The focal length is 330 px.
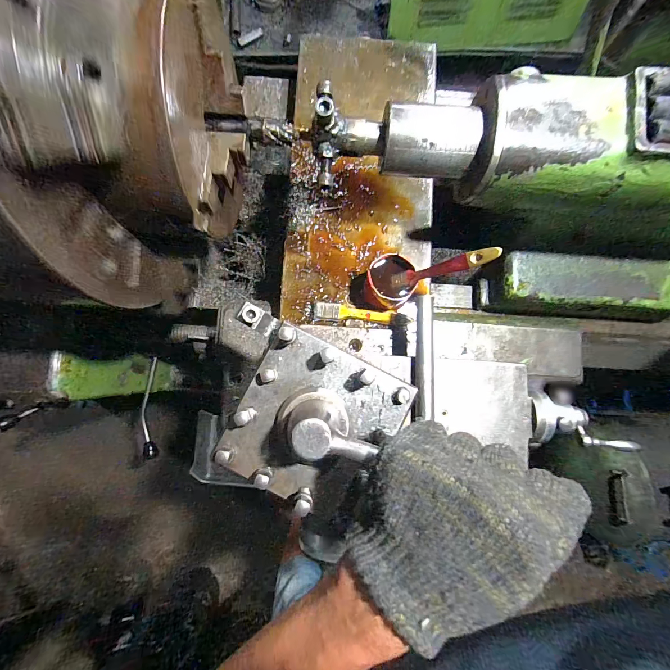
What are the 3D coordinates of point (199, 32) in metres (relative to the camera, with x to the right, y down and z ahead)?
(-0.119, -0.266, 0.290)

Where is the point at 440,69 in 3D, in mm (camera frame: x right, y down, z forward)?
(349, -873, 1086)

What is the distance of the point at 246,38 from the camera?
1.146 metres

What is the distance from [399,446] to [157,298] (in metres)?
0.374

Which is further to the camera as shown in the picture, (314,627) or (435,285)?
(435,285)

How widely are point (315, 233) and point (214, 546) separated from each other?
4.229 feet

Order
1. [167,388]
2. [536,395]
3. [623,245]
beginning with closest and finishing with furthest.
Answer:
[536,395]
[623,245]
[167,388]

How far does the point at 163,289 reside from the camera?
1.410ft

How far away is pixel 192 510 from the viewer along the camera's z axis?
4.150 feet

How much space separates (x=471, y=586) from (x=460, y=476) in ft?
0.166

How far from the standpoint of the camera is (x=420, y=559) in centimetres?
17.4

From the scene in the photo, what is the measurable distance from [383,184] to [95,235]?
37.1 centimetres

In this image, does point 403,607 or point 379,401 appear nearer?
point 403,607

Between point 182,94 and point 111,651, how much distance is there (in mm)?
1509

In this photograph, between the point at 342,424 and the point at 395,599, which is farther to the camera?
the point at 342,424

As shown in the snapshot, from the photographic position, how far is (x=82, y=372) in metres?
0.589

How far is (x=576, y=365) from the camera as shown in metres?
0.512

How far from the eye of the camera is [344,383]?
296mm

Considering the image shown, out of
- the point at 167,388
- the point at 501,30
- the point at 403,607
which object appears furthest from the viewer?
the point at 501,30

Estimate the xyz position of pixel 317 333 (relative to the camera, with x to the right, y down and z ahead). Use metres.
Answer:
(-0.024, -0.003, 0.443)

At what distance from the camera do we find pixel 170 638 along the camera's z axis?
1072 mm

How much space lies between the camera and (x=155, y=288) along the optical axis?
423 mm

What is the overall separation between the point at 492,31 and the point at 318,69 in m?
1.020
